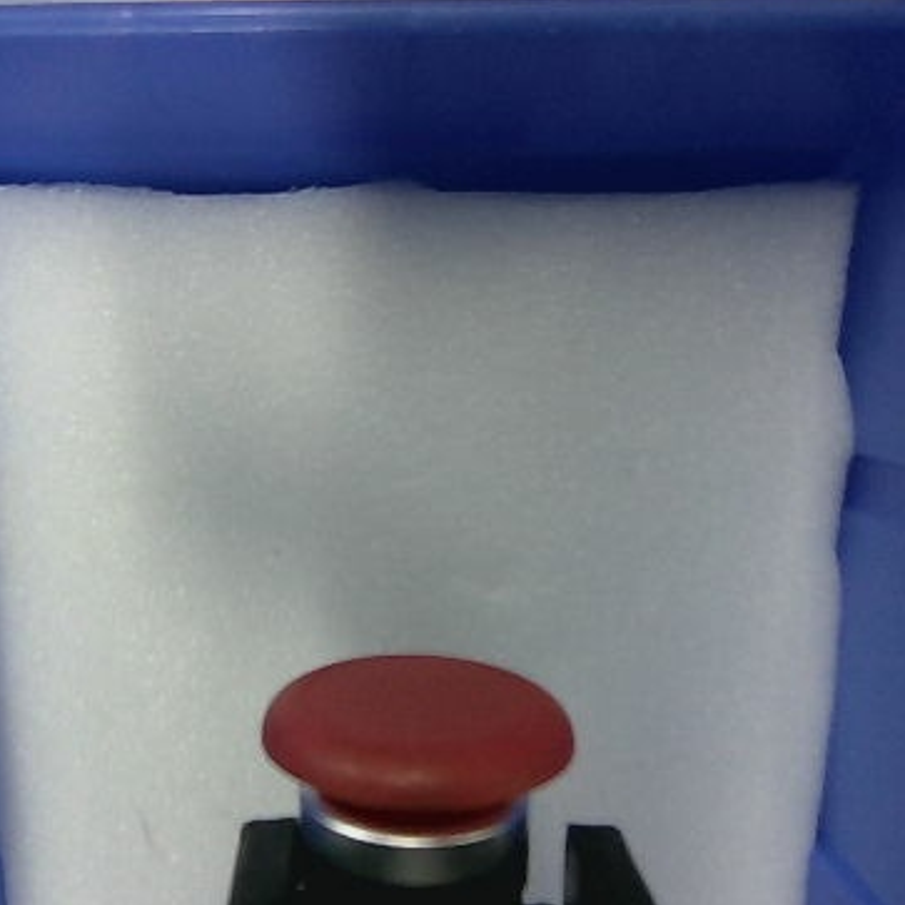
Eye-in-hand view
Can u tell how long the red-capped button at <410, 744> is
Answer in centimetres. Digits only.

3.7

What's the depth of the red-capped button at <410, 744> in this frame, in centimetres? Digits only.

13.2

